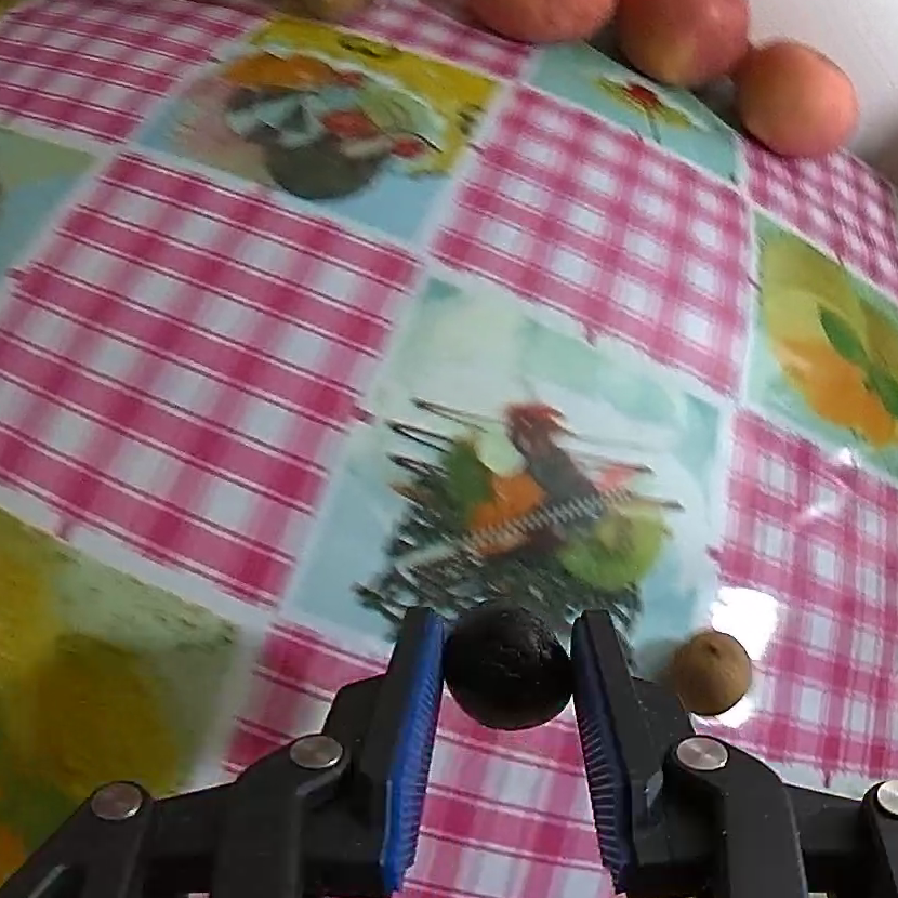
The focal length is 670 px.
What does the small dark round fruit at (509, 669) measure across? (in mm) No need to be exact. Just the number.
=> 21
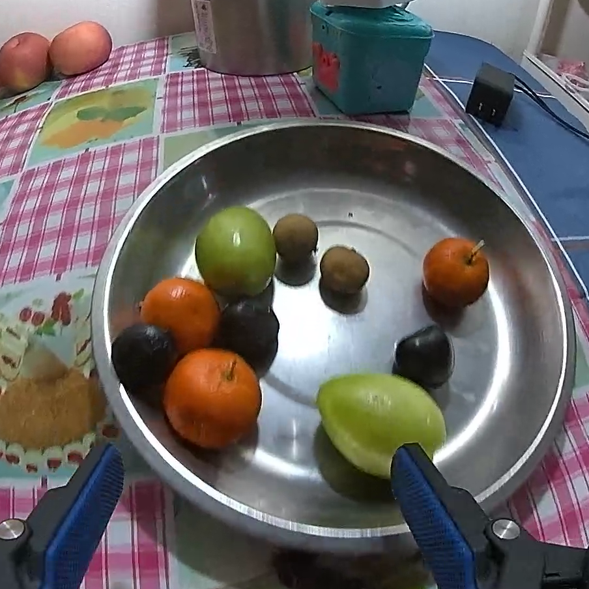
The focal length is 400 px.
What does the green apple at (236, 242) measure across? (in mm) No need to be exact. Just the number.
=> 36
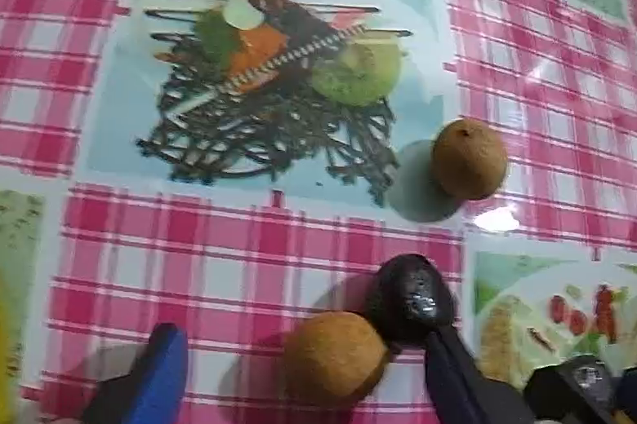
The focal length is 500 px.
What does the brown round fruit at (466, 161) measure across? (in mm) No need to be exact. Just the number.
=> 24
